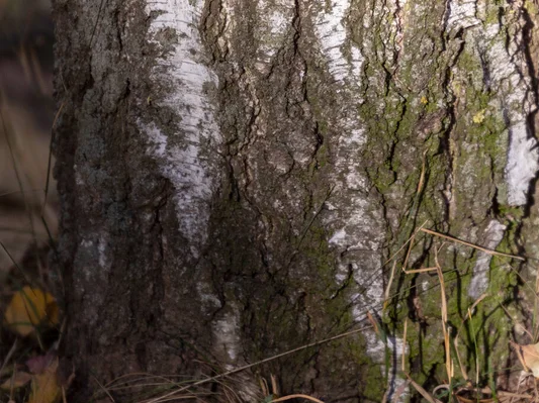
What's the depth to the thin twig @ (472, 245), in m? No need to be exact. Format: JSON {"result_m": 0.73}
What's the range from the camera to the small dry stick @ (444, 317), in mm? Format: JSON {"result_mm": 714}
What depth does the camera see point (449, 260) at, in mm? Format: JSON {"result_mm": 731}
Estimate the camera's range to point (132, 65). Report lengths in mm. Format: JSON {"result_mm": 711}
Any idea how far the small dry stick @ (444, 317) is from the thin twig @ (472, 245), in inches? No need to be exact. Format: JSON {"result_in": 2}
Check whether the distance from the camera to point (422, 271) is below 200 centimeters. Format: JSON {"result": true}
